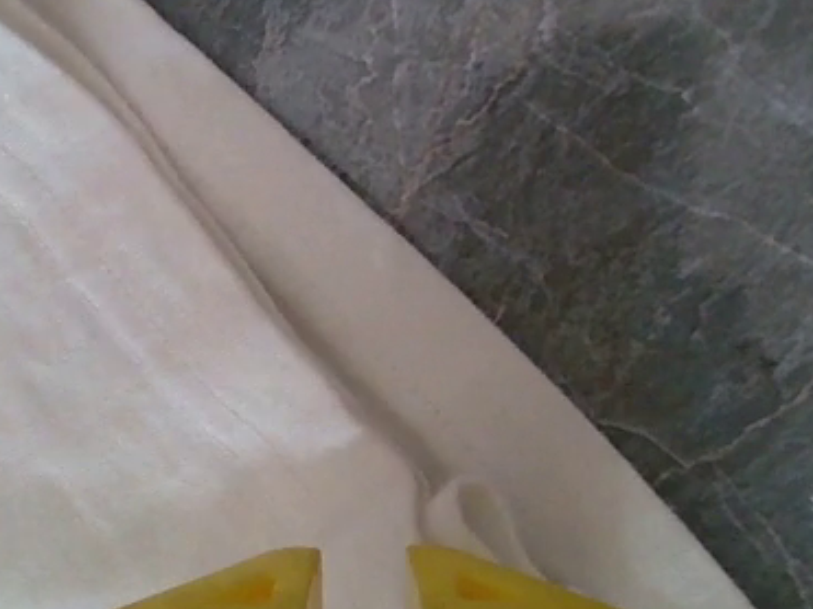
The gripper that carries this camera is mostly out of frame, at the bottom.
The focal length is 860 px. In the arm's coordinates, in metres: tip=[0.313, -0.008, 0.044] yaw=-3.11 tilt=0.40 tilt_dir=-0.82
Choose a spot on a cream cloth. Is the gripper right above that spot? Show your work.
Cream cloth: at (29, 336)
Going straight down, the gripper lands at: (406, 506)
Gap right in the image ≈ -0.055 m
Gap up in the image ≈ 0.021 m
Image right, in the arm's axes = (cos(yaw), sin(yaw)) = (cos(-3.11), sin(-3.11)) = (-1.000, -0.032)
Image up, in the arm's axes = (-sin(yaw), cos(yaw)) = (0.032, -1.000)
Move = gap right * image right + gap up * image up = -0.055 * (-1.000, -0.032) + 0.021 * (0.032, -1.000) = (0.056, -0.019) m
Target = tip + move = (0.313, -0.008) + (0.056, -0.019) = (0.369, -0.027) m
Distance to move = sqrt(0.056^2 + (-0.019)^2) = 0.059 m
Lined up (within 0.02 m)? 0.059 >= 0.02, so no
